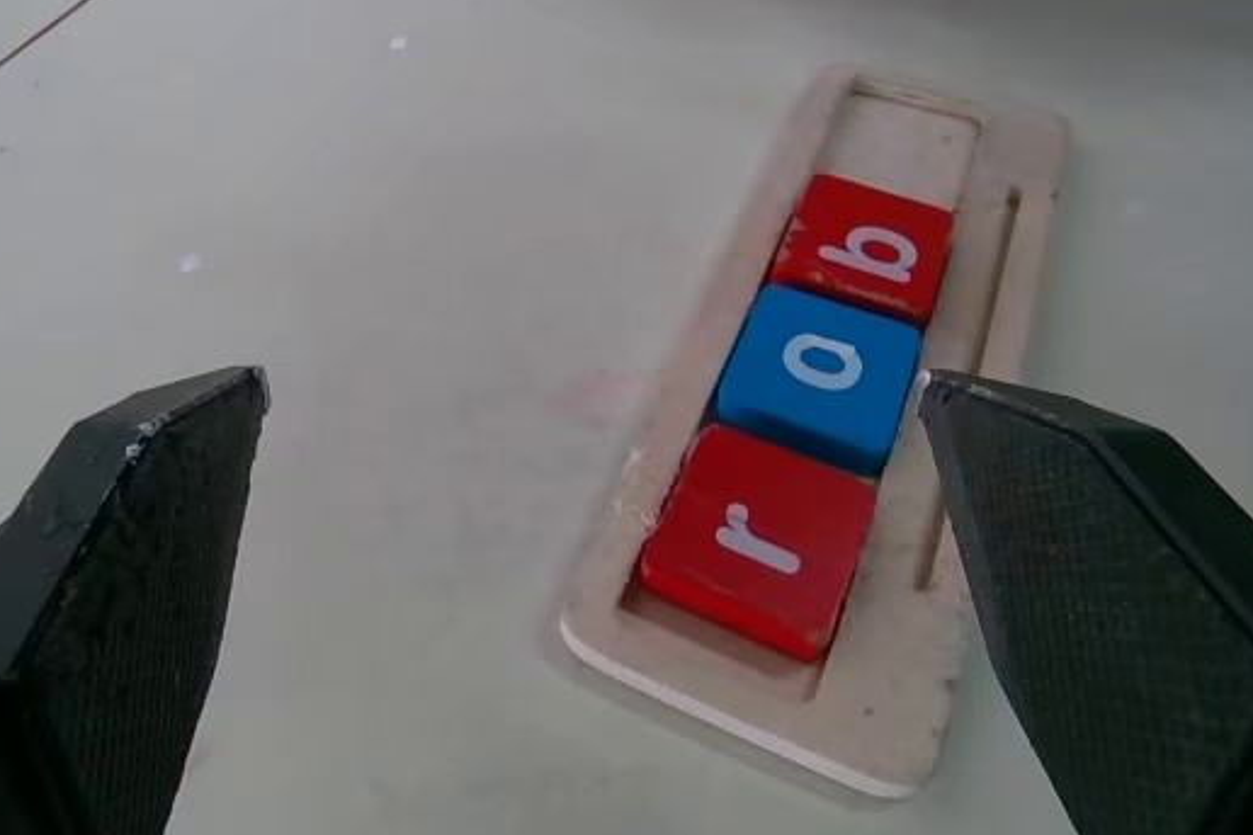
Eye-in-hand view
sensor-to-blue block at pixel (821,372) distance (centimeters)	18
width of the blue block at pixel (821,372) in scene (centimeters)	3
the wooden tray at pixel (858,717) depth estimate (centimeters)	14
the blue block at pixel (821,372) → the wooden tray at pixel (858,717) length (centimeters)	6
